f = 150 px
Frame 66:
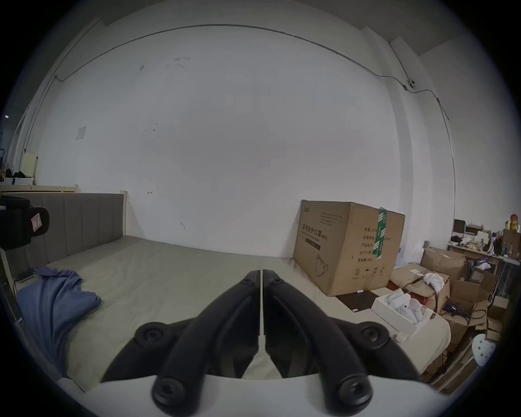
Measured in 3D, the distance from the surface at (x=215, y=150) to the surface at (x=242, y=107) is 17.1 in.
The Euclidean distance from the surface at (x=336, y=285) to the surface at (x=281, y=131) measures 45.8 in.
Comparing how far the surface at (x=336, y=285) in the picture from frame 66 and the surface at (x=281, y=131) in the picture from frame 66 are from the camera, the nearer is the surface at (x=336, y=285) in the picture from frame 66.
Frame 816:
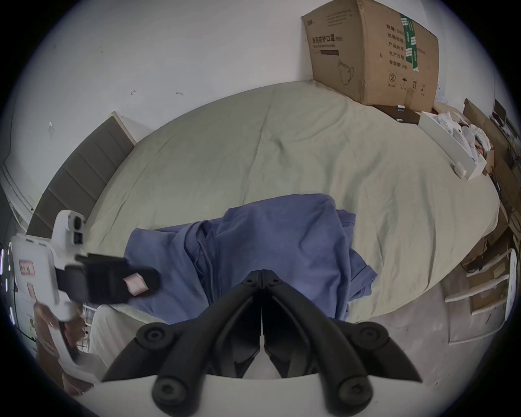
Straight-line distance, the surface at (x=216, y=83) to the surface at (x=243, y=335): 46.1 in.
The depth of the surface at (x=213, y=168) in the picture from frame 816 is 13.6 in.
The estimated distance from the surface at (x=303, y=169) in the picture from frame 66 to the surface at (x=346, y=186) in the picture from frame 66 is 17.8 in.
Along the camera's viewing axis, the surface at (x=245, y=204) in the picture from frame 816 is 9.2 in out.
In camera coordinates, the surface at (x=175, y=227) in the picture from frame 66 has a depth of 42.9 in.
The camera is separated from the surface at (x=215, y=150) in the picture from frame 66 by 43.6 in.
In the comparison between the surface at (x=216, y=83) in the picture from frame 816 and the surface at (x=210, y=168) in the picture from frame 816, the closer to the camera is the surface at (x=210, y=168) in the picture from frame 816.
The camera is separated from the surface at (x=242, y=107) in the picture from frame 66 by 43.9 in.
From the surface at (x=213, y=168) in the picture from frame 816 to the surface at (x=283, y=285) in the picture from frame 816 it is 12.8 in.
